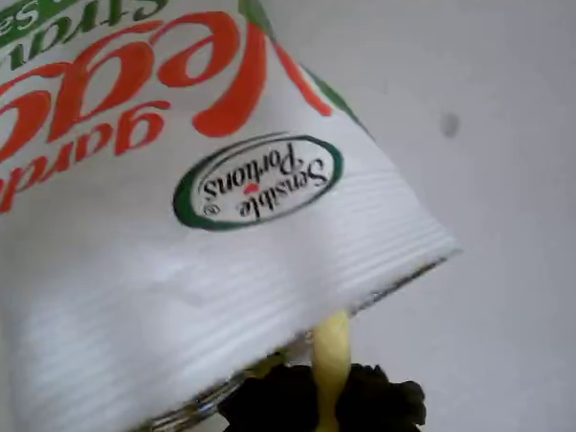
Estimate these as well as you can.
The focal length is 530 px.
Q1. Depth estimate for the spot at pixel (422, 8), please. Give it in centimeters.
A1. 16.3 centimeters

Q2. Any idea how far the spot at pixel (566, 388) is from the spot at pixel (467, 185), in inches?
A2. 2.9 inches

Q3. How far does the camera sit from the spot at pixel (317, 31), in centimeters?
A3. 17.1 centimeters

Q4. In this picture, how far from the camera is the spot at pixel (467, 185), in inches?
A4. 6.0 inches

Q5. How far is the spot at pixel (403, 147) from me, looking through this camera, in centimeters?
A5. 15.9 centimeters

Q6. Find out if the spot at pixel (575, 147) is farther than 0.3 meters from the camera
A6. no

